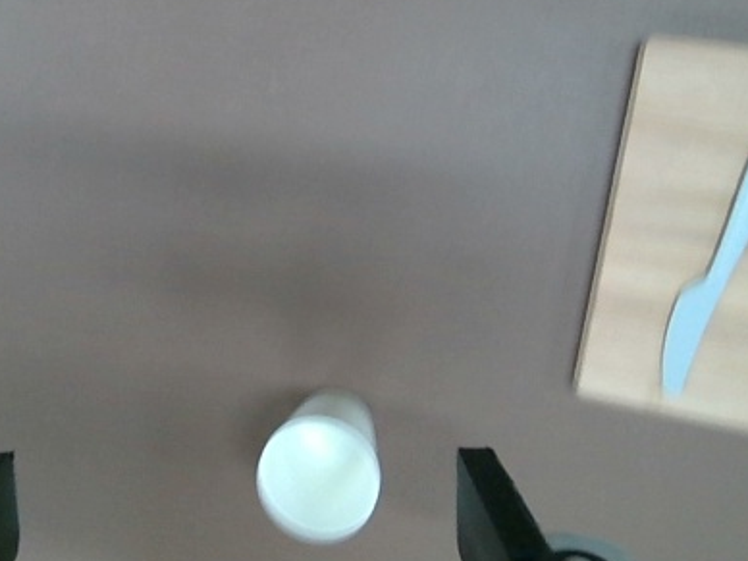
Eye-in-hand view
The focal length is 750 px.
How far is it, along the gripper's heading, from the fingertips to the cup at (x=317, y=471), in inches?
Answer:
11.6 in
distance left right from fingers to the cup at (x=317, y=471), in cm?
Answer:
3.3 cm right
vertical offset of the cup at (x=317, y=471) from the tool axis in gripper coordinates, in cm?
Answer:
15.5 cm down
